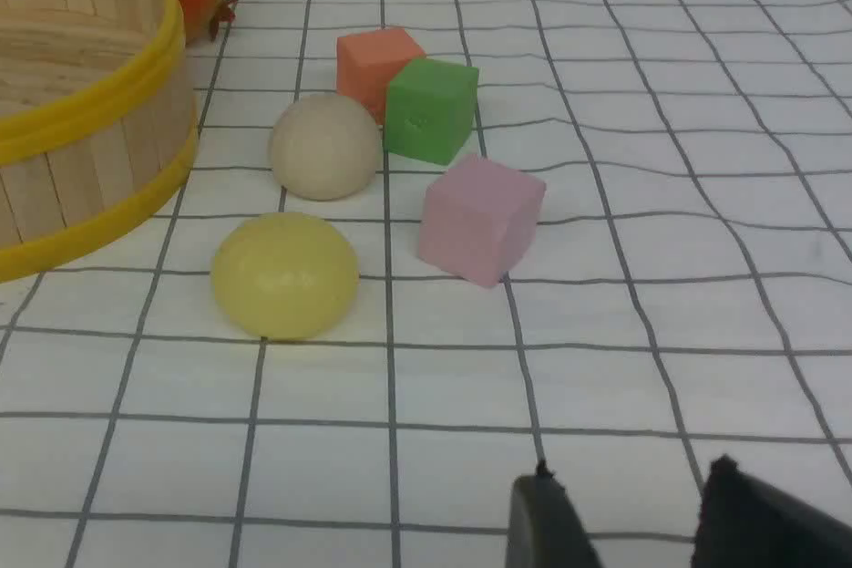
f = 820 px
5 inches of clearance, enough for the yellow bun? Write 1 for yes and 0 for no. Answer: 1
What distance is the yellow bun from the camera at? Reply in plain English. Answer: The camera is 11.3 inches from the yellow bun.
